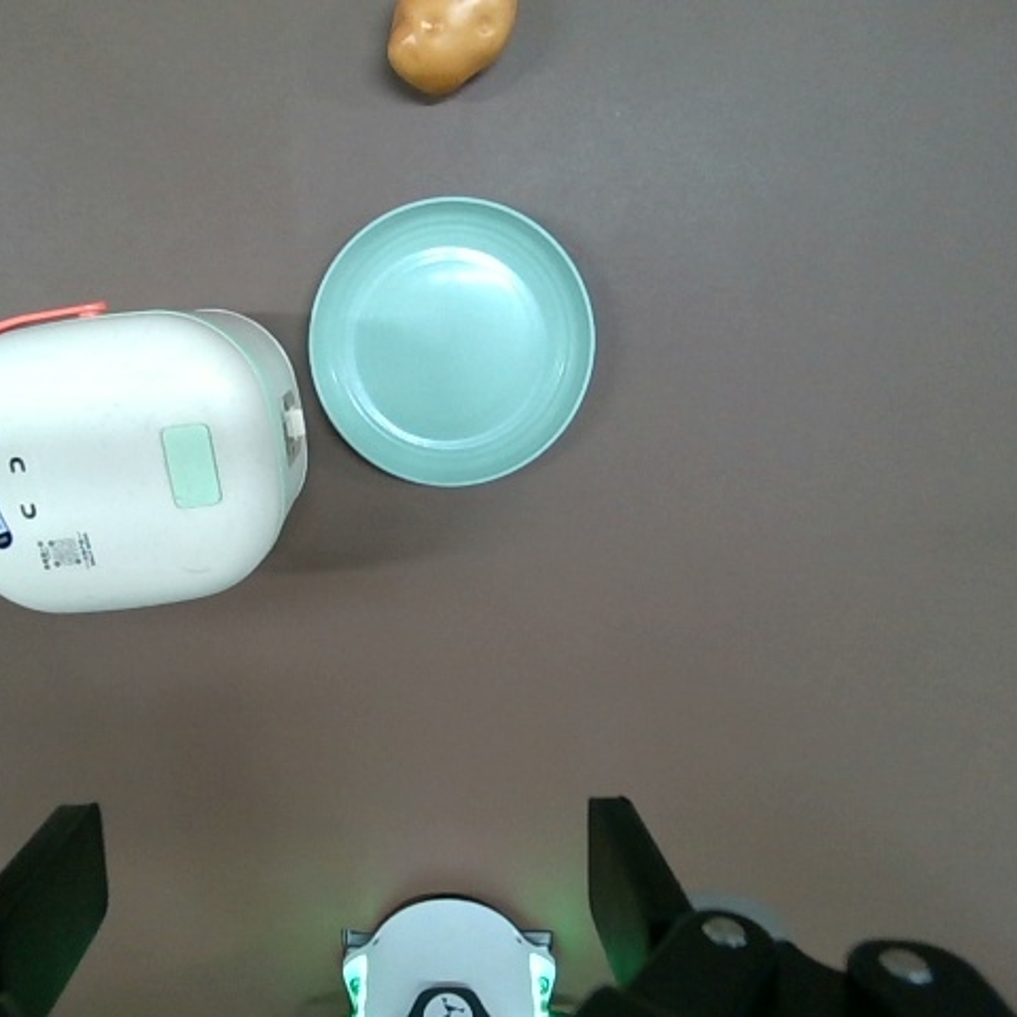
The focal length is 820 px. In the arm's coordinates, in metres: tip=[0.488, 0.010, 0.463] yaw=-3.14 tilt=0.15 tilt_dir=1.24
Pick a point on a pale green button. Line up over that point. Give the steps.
Pale green button: pixel (187, 443)
Where the gripper would land: (425, 416)
Offset right in the picture ~ -0.119 m
Offset up in the picture ~ 0.015 m (measured parallel to the ground, though from here the point appears below the landing spot)
Picture right, in the arm's axes = (cos(yaw), sin(yaw)) = (cos(-3.14), sin(-3.14)) = (-1.000, -0.002)
Picture up, in the arm's axes = (-sin(yaw), cos(yaw)) = (0.002, -1.000)
Move = offset right * picture right + offset up * picture up = -0.119 * (-1.000, -0.002) + 0.015 * (0.002, -1.000) = (0.119, -0.015) m
New position = tip + move = (0.488, 0.010) + (0.119, -0.015) = (0.607, -0.005) m
Length of the move = sqrt(0.119**2 + (-0.015)**2) = 0.120 m
Lined up before the move (within 0.02 m)? 0.120 >= 0.02, so no
